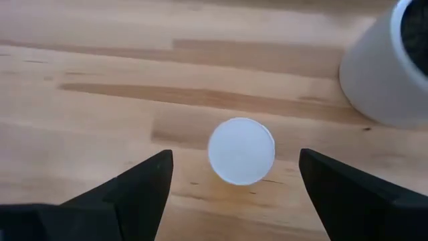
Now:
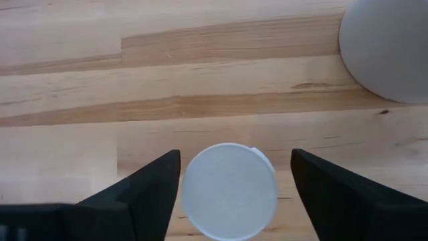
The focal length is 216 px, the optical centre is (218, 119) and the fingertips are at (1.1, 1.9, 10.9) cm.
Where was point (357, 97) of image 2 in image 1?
[347, 114]
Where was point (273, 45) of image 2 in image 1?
[288, 64]
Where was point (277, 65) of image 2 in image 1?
[288, 79]
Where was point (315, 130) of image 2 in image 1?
[313, 134]
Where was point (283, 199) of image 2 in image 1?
[277, 183]
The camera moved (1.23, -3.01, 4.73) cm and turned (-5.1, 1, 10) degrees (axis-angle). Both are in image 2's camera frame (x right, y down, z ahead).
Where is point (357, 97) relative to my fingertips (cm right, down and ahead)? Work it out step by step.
Same point in image 1: (347, 114)
Lens distortion: small
Without the rotation = (347, 114) rotated by (5.1, -1, -10) degrees = (339, 73)
Disparity in y = 73 - 97 = -24 px
Pixels from centre = 73 - 119 = -46 px
Depth = (focal length * move down - pixels from centre * move ahead) / disparity = (216 * (-3.01) - (-46) * 4.73) / (-24) = (-650.16 - (-217.58)) / (-24) = -432.58 / (-24) = 18.0 cm
Right of the camera = (x - centre x) * depth / focal length = (357 - 218) * 18.0 / 216 = 11.6 cm
Down from the camera = (y - centre y) * depth / focal length = (97 - 119) * 18.0 / 216 = -1.8 cm
From the fingertips = (right, down, depth) - fingertips = (11.6, -1.8, 18.0) - (1.1, 1.9, 10.9) = (10.5, -3.7, 7.1) cm
Is that point where the fingertips would close? no
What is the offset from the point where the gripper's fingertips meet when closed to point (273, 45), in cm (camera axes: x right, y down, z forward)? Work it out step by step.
Same point in image 1: (288, 64)
Lens distortion: small
Without the rotation = (288, 64) rotated by (5.1, -1, -10) degrees = (273, 32)
Disparity in y = 32 - 45 = -13 px
Pixels from centre = 32 - 119 = -87 px
Depth = (focal length * move down - pixels from centre * move ahead) / disparity = (216 * (-3.01) - (-87) * 4.73) / (-13) = (-650.16 - (-411.51)) / (-13) = -238.65 / (-13) = 18.4 cm
Right of the camera = (x - centre x) * depth / focal length = (273 - 218) * 18.4 / 216 = 4.7 cm
Down from the camera = (y - centre y) * depth / focal length = (45 - 119) * 18.4 / 216 = -6.3 cm
From the fingertips = (right, down, depth) - fingertips = (4.7, -6.3, 18.4) - (1.1, 1.9, 10.9) = (3.6, -8.2, 7.5) cm
Is that point where the fingertips would close? no
